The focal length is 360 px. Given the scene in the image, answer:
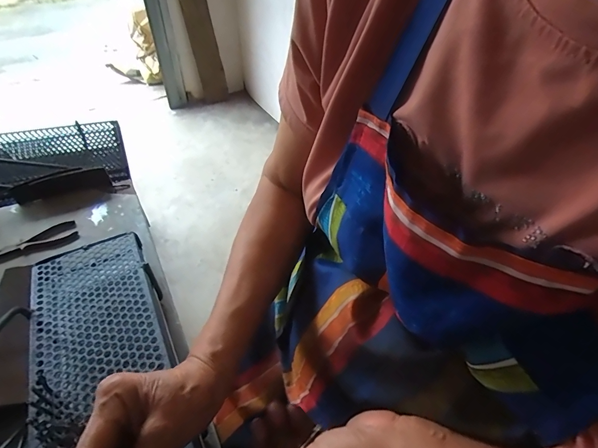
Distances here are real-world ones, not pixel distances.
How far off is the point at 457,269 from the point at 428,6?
133 millimetres

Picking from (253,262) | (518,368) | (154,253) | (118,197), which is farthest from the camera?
(118,197)

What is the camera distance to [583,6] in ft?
0.418

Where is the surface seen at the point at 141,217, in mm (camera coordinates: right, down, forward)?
(-314, -14, 684)

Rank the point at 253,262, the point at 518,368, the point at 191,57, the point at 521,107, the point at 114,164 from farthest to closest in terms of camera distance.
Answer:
1. the point at 191,57
2. the point at 114,164
3. the point at 253,262
4. the point at 518,368
5. the point at 521,107

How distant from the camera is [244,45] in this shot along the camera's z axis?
233.9 cm

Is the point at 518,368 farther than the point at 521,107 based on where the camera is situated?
Yes

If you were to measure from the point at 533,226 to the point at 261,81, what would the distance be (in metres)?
1.975

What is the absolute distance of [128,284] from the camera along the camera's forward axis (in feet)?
1.523

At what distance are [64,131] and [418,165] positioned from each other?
0.893 metres

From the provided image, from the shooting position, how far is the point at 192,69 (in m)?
2.299

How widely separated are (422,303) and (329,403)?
216 millimetres

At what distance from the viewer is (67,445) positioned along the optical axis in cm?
28.7

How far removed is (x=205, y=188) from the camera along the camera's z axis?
1637mm

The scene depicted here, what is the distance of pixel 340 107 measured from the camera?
0.238 meters

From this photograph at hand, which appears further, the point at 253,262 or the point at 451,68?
the point at 253,262

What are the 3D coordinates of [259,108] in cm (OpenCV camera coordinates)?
(-24.6, -70.6, 216.2)

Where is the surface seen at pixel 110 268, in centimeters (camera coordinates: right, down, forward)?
(-26.9, 6.3, 48.7)

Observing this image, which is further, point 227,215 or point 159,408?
point 227,215

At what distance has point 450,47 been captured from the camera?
0.170m

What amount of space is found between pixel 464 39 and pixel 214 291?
1.115m

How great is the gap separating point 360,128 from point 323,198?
68 mm

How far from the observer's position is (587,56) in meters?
0.137
